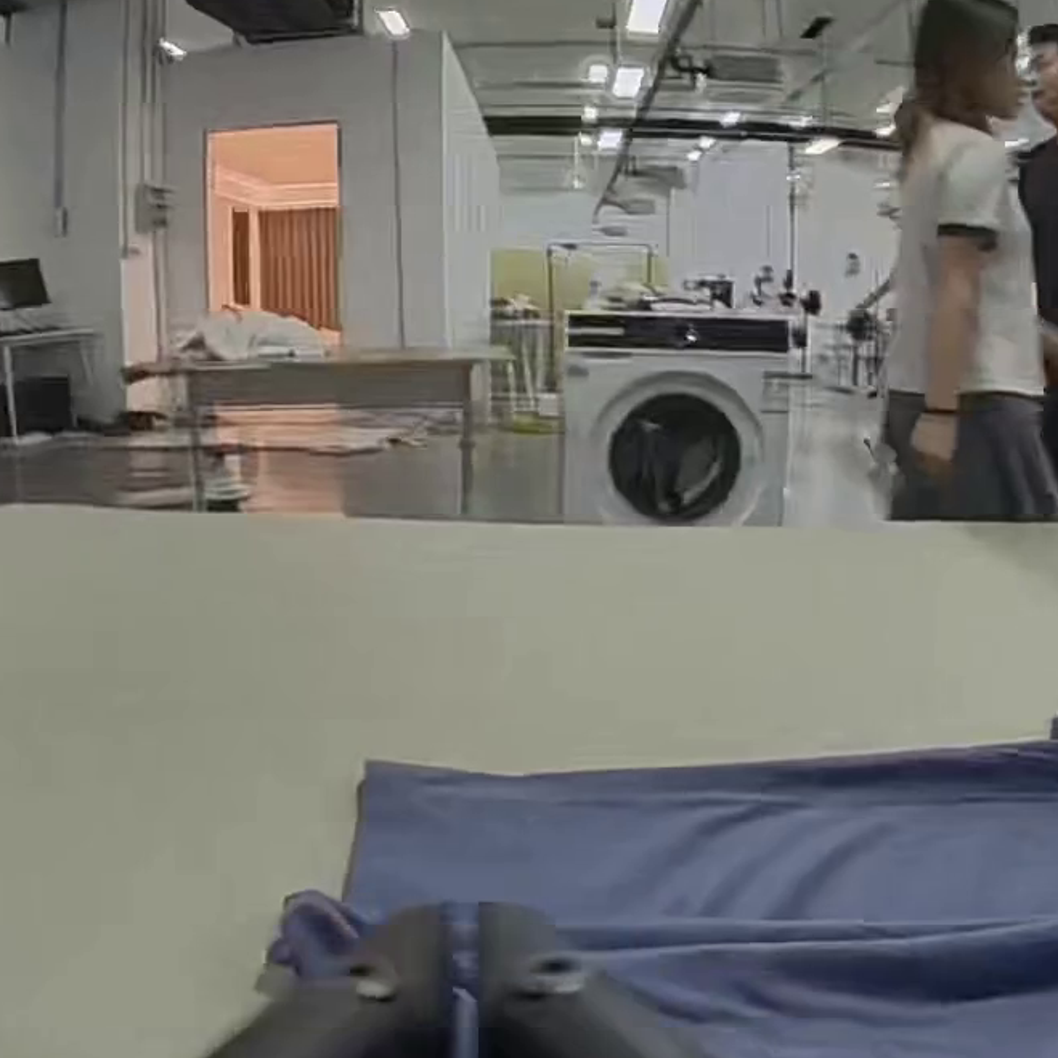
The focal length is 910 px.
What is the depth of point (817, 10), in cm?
842.3
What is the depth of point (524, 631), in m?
0.820
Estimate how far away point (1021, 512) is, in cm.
131.6
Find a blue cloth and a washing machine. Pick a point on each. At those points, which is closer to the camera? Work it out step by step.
Blue cloth: pixel (972, 954), depth ~ 34.5 cm
Washing machine: pixel (671, 398), depth ~ 231.6 cm
Depths: 34.5 < 231.6
Closer to the camera: blue cloth
